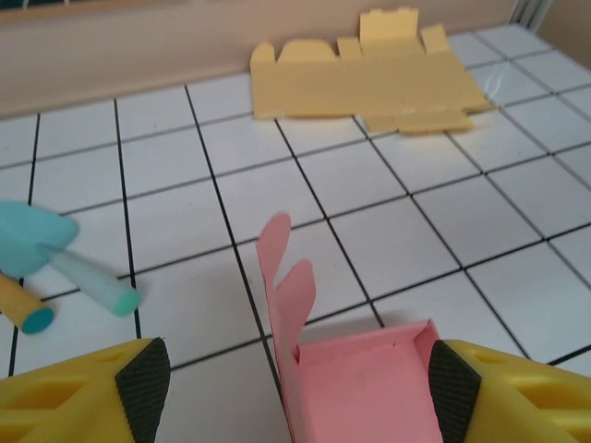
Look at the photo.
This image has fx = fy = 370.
1. Which way should the camera turn, left or right, for the teal trowel to leave the frame before whatever is at the centre of the current view does?
Right
2. Relative to the teal trowel, which way, left or right in the camera view, is the gripper's sideways misalignment?
Right
